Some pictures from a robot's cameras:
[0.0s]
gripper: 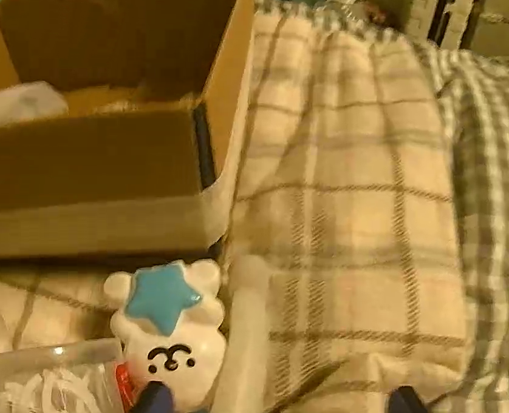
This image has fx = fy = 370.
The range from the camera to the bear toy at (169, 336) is 13.3 cm.
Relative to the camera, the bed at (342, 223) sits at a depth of 19.6 cm.
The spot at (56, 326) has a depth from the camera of 16.9 cm.
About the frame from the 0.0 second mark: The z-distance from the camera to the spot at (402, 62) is 30.5 cm.
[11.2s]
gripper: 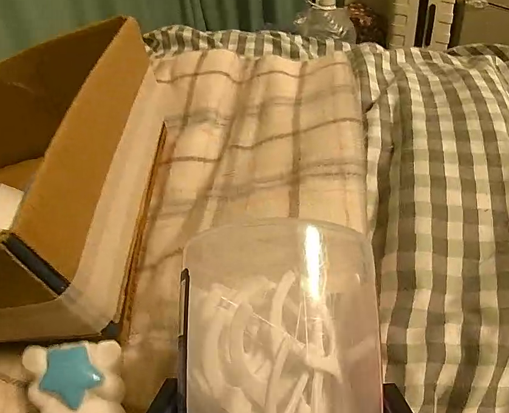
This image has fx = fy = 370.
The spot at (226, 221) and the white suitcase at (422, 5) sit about 164.5 cm from each other.
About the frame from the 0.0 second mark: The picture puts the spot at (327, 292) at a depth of 16.7 cm.
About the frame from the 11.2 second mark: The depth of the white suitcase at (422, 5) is 136.5 cm.
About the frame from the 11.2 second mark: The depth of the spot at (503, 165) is 19.0 cm.
